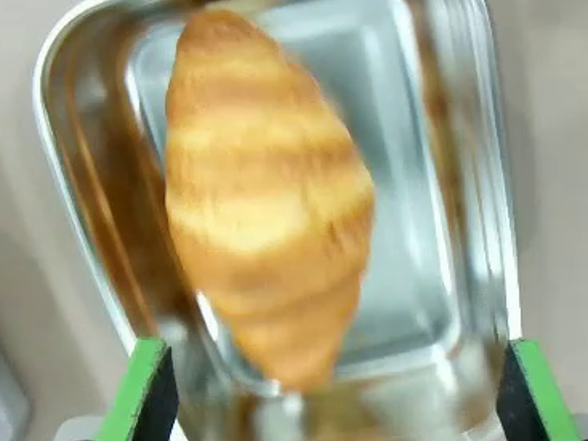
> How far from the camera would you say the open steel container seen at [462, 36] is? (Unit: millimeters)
Close to 151 millimeters.
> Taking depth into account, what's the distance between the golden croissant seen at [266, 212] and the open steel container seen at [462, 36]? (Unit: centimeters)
Around 7.6 centimeters, point to point.
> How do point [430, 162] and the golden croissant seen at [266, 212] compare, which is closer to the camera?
That would be the golden croissant seen at [266, 212].
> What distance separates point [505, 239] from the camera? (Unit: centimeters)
It's 16.4 centimeters away.
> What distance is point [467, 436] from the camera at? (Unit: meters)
Somewhere near 0.196 meters.
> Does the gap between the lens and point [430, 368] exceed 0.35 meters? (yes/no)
No.
